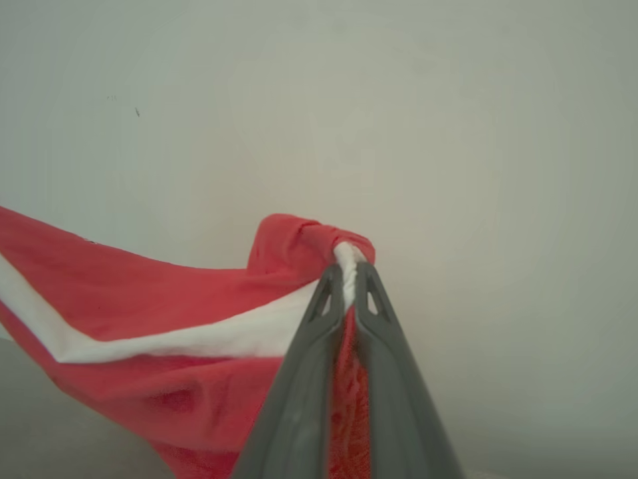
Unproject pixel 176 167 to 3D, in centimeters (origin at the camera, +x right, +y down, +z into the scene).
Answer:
(-15.7, -7.9, 39.3)

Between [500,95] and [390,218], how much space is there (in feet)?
0.421

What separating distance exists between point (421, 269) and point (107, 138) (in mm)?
402

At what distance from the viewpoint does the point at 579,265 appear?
0.766 feet

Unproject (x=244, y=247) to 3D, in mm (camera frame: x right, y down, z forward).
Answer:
(-82, 10, 383)

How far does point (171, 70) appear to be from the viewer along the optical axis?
0.363 meters

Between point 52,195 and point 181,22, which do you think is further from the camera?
point 52,195

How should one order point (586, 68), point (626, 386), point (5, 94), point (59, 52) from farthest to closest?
1. point (5, 94)
2. point (59, 52)
3. point (626, 386)
4. point (586, 68)

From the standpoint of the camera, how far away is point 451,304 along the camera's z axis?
0.289 meters

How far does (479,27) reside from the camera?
0.761ft

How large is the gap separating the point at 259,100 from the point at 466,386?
34.5 cm

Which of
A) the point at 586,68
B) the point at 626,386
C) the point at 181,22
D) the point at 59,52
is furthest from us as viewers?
the point at 59,52

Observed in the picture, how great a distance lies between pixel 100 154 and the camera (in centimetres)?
44.5

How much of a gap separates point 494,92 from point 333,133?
13.5cm

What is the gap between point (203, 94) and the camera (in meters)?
0.352

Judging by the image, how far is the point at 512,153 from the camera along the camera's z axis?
239 mm

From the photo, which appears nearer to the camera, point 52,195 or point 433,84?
point 433,84

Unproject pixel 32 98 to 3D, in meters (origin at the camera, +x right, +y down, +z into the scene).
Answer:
(-0.380, -0.186, 0.480)

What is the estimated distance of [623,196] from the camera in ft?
0.692

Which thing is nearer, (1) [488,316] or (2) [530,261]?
(2) [530,261]

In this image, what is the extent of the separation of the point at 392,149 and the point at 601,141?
0.155 m

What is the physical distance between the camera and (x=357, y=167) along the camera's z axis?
0.977 ft

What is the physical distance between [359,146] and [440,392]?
25.9 centimetres
